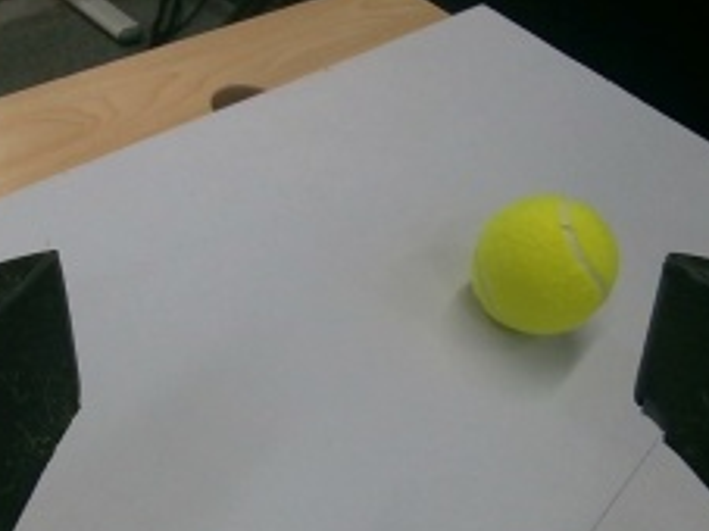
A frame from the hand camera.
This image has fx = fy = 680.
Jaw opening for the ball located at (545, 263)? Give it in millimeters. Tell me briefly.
The ball located at (545, 263) measures 65 mm across.
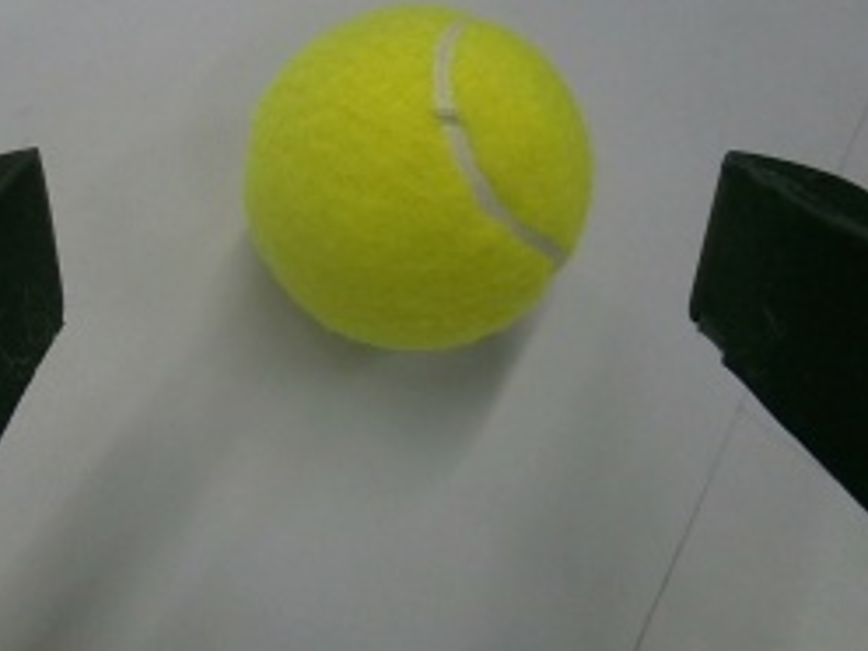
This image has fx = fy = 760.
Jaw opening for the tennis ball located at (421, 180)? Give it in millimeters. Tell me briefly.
The tennis ball located at (421, 180) measures 61 mm across.
